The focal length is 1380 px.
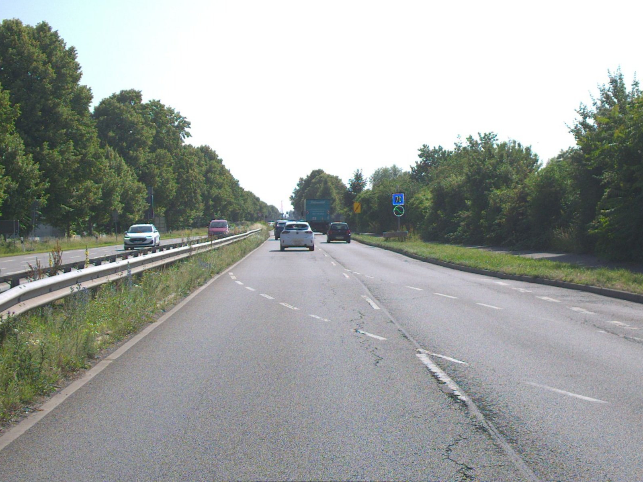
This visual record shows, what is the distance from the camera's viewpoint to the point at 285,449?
9.18 m

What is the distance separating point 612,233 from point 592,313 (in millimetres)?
20118

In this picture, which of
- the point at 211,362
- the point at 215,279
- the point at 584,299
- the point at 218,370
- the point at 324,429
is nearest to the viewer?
the point at 324,429

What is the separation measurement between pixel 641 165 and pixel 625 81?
29.3 feet

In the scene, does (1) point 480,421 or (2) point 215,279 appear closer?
(1) point 480,421

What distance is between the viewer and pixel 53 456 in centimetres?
877

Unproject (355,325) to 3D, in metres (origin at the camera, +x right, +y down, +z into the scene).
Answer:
(0.48, 1.20, 19.62)

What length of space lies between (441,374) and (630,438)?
3.96 meters

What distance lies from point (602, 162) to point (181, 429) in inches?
1455

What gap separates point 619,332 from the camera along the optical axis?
1964cm

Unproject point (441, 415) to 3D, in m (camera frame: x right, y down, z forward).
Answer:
(0.95, 1.37, 10.90)

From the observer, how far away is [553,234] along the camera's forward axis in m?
58.4

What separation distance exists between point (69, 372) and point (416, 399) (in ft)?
10.3

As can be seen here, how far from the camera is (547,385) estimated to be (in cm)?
1312

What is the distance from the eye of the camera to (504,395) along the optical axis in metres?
12.2

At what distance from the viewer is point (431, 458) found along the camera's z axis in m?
8.95

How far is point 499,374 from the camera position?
13.9 meters

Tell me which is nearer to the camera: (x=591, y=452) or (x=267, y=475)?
(x=267, y=475)

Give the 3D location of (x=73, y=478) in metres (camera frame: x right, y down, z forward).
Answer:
(-1.44, 1.37, 7.99)

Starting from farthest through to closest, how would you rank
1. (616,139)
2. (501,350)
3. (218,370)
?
(616,139)
(501,350)
(218,370)

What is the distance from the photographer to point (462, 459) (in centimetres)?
894

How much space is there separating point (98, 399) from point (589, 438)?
4128mm

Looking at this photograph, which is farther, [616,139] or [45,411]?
[616,139]
